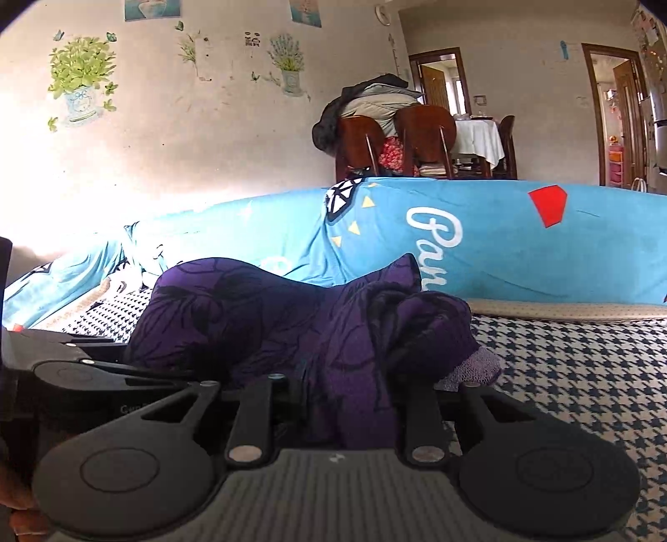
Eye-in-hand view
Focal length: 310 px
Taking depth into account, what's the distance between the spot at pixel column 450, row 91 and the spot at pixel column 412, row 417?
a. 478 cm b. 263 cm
a

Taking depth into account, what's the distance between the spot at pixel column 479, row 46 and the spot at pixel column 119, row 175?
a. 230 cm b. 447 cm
b

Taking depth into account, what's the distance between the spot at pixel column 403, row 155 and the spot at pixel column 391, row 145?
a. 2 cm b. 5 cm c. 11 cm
c

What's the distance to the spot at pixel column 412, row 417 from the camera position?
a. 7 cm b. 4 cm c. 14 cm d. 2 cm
a

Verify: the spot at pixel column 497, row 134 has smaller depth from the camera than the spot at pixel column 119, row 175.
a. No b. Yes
a

